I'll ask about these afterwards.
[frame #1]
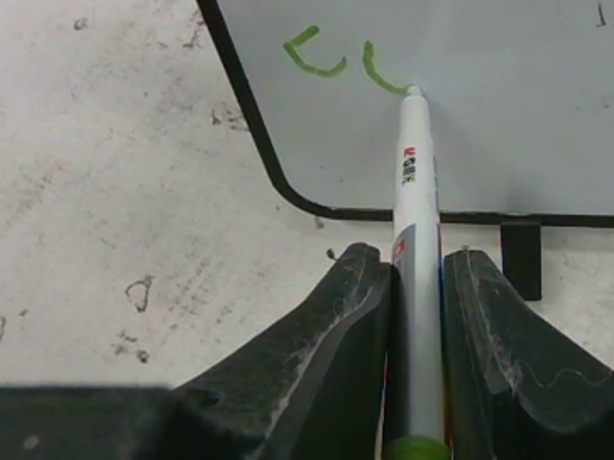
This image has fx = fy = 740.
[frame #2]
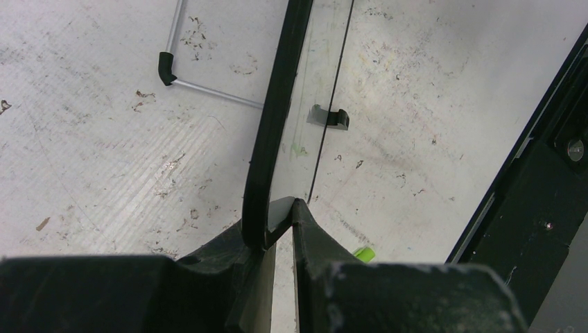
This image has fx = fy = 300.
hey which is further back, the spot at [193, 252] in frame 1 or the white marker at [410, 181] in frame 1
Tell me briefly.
The more distant is the spot at [193, 252] in frame 1.

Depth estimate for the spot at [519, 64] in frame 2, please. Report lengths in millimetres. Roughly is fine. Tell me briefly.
Somewhere near 366 millimeters.

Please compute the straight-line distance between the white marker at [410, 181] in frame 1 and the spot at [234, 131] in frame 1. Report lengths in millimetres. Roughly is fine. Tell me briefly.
Around 162 millimeters, point to point.

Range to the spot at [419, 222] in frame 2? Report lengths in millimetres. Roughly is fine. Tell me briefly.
Somewhere near 329 millimeters.

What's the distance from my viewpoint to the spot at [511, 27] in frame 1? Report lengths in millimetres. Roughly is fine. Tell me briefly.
180 millimeters.

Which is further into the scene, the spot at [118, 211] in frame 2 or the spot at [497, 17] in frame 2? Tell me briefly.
That's the spot at [497, 17] in frame 2.

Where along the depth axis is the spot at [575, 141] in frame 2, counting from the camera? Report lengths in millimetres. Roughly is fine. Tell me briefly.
Maybe 387 millimeters.

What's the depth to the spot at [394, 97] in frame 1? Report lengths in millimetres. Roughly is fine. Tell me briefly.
Maybe 210 millimeters.

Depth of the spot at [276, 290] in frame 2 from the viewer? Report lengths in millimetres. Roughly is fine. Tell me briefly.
About 285 millimeters from the camera.

